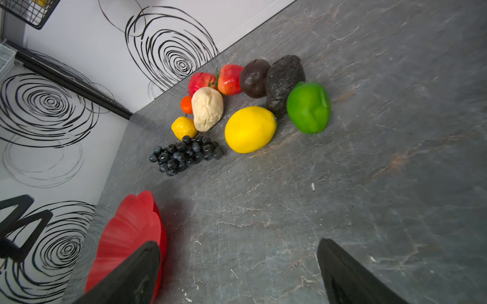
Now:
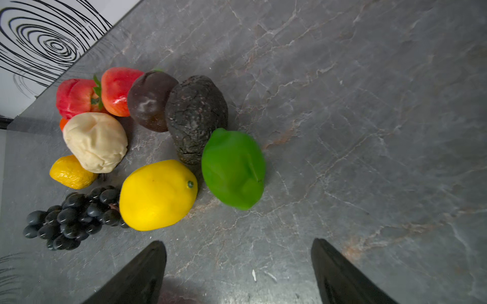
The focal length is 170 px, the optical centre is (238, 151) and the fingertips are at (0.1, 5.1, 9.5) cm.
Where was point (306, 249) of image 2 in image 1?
[359, 163]
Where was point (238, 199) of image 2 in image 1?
[312, 117]
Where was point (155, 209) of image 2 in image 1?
[252, 127]
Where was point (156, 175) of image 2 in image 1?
[255, 108]
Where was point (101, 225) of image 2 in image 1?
[196, 160]
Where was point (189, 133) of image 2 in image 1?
[282, 84]
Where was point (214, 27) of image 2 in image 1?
[297, 41]
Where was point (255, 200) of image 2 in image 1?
[322, 125]
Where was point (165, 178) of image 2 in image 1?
[260, 111]
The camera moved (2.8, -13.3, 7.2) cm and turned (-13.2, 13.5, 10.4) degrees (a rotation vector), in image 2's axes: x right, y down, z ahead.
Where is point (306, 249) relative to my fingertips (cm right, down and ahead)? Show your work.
Same point in image 1: (359, 163)
Lens distortion: small
With the camera's turn undone = (359, 163) rotated by (13.2, -13.5, -10.4) degrees = (305, 108)
Parallax in y = 108 − 249 = -141 px
Pixels from centre = 108 − 151 = -43 px
Depth = (focal length × move down − pixels from centre × move ahead) ÷ parallax = (170 × (-13.3) − (-43) × 7.2) ÷ (-141) = (-2261 − (-309.6)) ÷ (-141) = -1951.4 ÷ (-141) = 13.8 cm
Right of the camera ≈ 5.5 cm
Down from the camera ≈ 7.4 cm
Offset = (right, down, depth) − fingertips = (5.5, 7.4, 13.8) − (0.1, 5.1, 9.5) = (5.4, 2.3, 4.3) cm
Between the fingers? no
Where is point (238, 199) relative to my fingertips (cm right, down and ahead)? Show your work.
Same point in image 1: (312, 117)
Lens distortion: small
With the camera's turn undone = (312, 117) rotated by (13.2, -13.5, -10.4) degrees = (261, 68)
Parallax in y = 68 − 199 = -131 px
Pixels from centre = 68 − 151 = -83 px
Depth = (focal length × move down − pixels from centre × move ahead) ÷ parallax = (170 × (-13.3) − (-83) × 7.2) ÷ (-131) = (-2261 − (-597.6)) ÷ (-131) = -1663.4 ÷ (-131) = 12.7 cm
Right of the camera ≈ 0.0 cm
Down from the camera ≈ 3.4 cm
Offset = (right, down, depth) − fingertips = (0.0, 3.4, 12.7) − (0.1, 5.1, 9.5) = (-0.1, -1.7, 3.2) cm
Between the fingers? no
